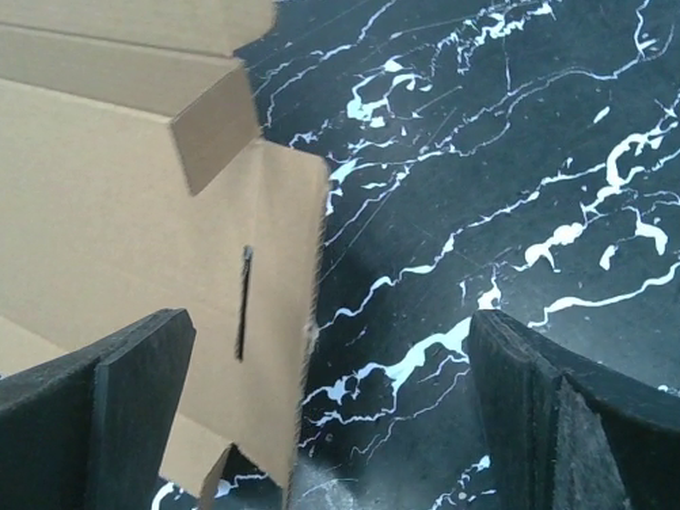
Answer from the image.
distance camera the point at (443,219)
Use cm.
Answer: 25.3 centimeters
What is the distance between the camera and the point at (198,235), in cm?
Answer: 20.8 centimeters
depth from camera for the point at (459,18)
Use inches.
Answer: 11.1 inches
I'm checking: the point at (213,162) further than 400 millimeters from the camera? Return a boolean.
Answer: false
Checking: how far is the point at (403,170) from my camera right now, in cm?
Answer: 26.6 centimeters
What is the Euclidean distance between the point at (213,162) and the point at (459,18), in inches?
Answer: 7.2 inches
